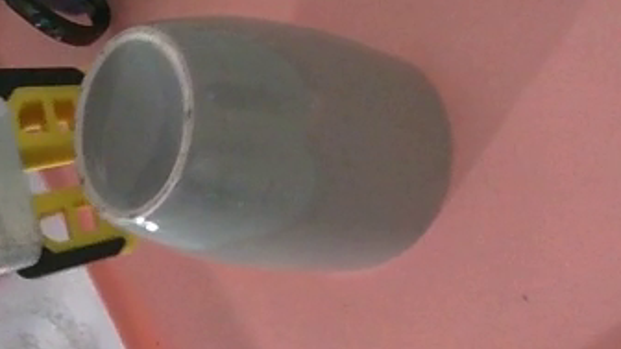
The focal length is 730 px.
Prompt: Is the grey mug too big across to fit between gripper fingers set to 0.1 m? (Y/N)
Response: N

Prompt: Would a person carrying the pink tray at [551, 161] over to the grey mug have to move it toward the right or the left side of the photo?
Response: left

